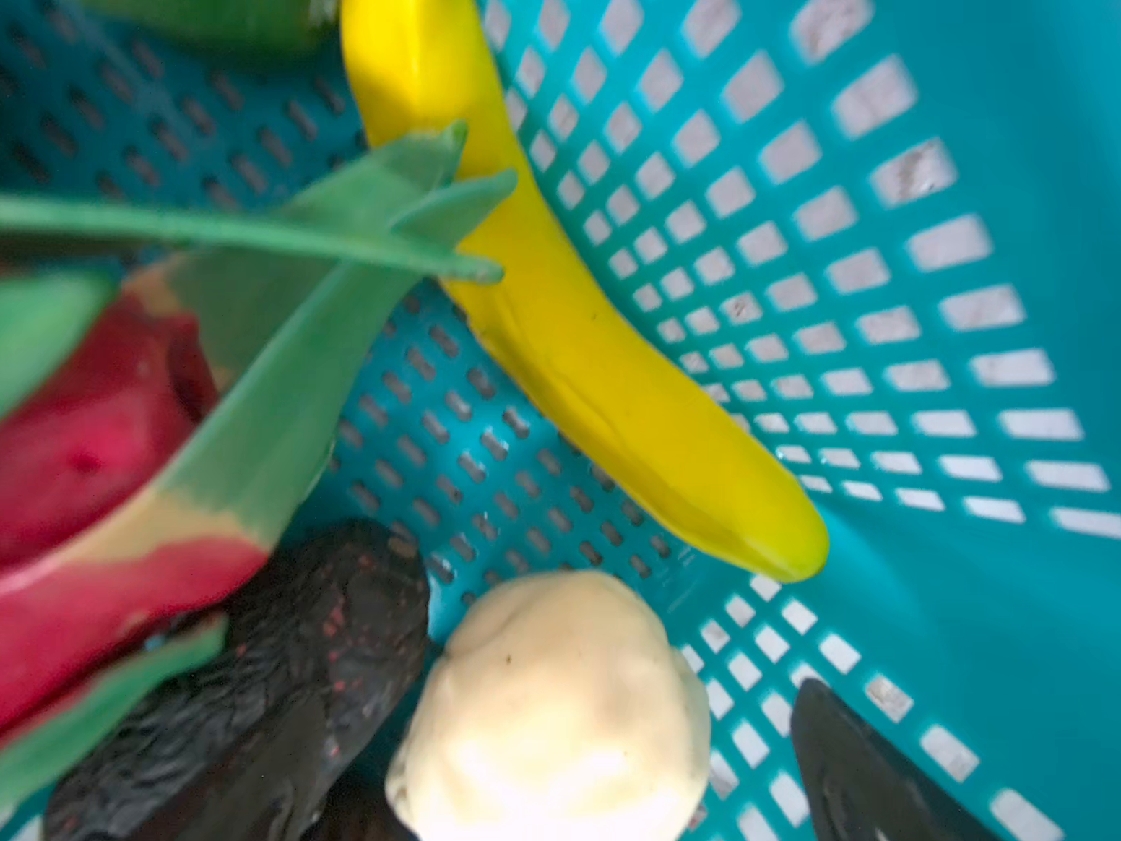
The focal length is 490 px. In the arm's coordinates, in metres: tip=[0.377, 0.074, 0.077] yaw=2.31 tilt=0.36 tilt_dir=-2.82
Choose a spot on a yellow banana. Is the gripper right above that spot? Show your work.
Yellow banana: pixel (625, 404)
Spot straight below the gripper: (552, 696)
Offset right in the image ≈ 0.019 m
Offset up in the image ≈ 0.054 m
Image right, in the arm's axes = (cos(yaw), sin(yaw)) = (cos(2.31), sin(2.31)) = (-0.674, 0.739)
Image up, in the arm's axes = (-sin(yaw), cos(yaw)) = (-0.739, -0.674)
Move = offset right * image right + offset up * image up = 0.019 * (-0.674, 0.739) + 0.054 * (-0.739, -0.674) = (-0.053, -0.022) m
Goal = tip + move = (0.377, 0.074) + (-0.053, -0.022) = (0.324, 0.052) m
Distance to move = sqrt((-0.053)^2 + (-0.022)^2) = 0.057 m
Lined up (within 0.02 m)? 0.057 >= 0.02, so no
